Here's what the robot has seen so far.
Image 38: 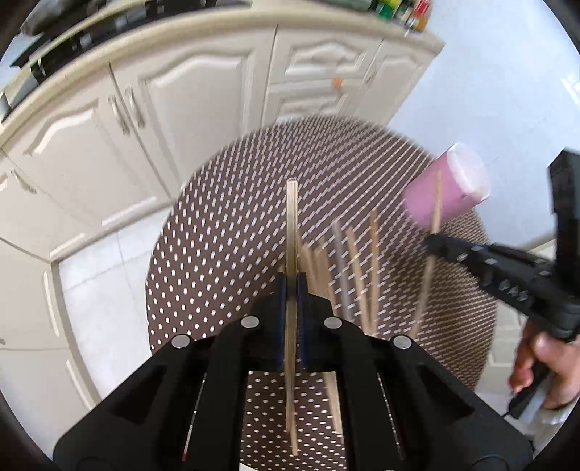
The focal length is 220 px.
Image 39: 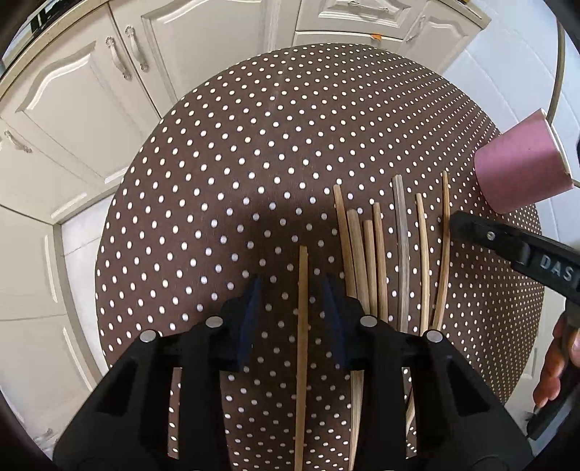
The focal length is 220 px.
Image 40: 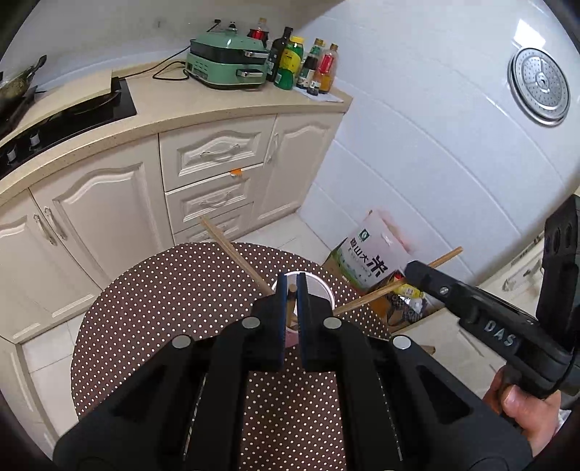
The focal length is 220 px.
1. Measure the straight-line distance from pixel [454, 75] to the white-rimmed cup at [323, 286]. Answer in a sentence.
Measured point to point, pixel [454, 75] and the white-rimmed cup at [323, 286] are 85.6 cm apart.
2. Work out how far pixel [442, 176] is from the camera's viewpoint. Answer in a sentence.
Pixel [442, 176] lies at roughly 71.7 cm from the camera.
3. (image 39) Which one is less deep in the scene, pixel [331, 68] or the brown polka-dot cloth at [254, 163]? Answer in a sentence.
For pixel [331, 68] versus the brown polka-dot cloth at [254, 163], closer to the camera is the brown polka-dot cloth at [254, 163].
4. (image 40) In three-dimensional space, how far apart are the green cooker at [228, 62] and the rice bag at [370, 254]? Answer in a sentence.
The actual distance between the green cooker at [228, 62] and the rice bag at [370, 254] is close to 90.8 cm.
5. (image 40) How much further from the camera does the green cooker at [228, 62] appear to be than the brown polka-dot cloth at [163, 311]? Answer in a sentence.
The extra depth of the green cooker at [228, 62] over the brown polka-dot cloth at [163, 311] is 27.6 cm.
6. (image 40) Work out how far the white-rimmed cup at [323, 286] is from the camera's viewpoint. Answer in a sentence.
The depth at the white-rimmed cup at [323, 286] is 26.4 cm.
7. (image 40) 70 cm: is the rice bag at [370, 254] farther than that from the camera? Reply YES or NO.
YES
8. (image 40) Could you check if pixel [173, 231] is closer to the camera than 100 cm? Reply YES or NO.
YES
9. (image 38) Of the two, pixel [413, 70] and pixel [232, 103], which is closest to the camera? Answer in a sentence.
In the comparison between pixel [413, 70] and pixel [232, 103], the closer to the camera is pixel [232, 103].
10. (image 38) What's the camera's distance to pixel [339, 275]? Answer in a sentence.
Pixel [339, 275] lies at roughly 23.7 cm from the camera.
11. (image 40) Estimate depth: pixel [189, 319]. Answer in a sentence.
By my estimate, pixel [189, 319] is 27.9 cm from the camera.
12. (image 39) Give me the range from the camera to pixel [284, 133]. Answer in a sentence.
Pixel [284, 133] appears at a camera distance of 14.4 cm.
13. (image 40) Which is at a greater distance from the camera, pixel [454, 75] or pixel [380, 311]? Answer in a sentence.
Out of pixel [454, 75] and pixel [380, 311], the one further from the camera is pixel [380, 311].
